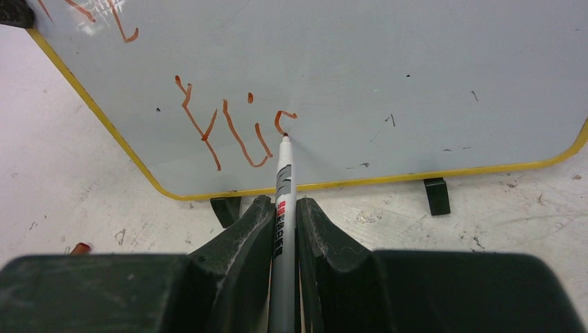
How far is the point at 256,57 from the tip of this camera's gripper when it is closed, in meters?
0.080

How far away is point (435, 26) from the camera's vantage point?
14.2 centimetres

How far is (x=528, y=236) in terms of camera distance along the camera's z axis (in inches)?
7.79

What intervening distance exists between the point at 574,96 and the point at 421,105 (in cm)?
7.8

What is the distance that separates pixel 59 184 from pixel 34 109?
13.9cm

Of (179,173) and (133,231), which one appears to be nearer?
(179,173)

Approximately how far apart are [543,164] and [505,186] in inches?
1.09

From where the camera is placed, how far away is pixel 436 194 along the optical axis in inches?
8.11

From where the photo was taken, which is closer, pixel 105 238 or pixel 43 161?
pixel 105 238

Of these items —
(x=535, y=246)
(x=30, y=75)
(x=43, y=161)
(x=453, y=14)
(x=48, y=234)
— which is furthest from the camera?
(x=30, y=75)

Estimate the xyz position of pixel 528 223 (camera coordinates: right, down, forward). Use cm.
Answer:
(16.0, 3.9, 20.1)

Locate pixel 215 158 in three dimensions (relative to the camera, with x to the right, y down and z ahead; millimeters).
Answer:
(-56, -5, 220)

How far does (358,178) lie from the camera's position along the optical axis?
0.220 metres

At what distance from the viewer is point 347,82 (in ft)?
0.550

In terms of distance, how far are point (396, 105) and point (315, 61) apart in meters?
0.054

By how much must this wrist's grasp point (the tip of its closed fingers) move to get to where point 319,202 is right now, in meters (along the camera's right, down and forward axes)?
(0.025, 0.011, 0.094)

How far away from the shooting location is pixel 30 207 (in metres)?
0.322

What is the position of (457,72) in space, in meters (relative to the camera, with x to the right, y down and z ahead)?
(0.087, -0.049, 0.156)

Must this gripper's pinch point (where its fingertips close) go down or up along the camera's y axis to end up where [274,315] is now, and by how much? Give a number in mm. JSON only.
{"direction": "down", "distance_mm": 27}

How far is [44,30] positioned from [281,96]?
5.30 inches

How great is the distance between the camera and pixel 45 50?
0.172 metres

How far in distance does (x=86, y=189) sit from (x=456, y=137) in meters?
0.345

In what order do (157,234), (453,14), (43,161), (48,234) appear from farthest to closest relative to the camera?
(43,161) → (48,234) → (157,234) → (453,14)

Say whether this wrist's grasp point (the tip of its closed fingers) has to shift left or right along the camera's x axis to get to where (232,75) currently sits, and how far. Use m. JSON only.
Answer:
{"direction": "left", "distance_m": 0.031}

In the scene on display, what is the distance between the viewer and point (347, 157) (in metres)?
0.208

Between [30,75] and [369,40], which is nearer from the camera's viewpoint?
[369,40]

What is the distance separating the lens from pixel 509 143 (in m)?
0.185
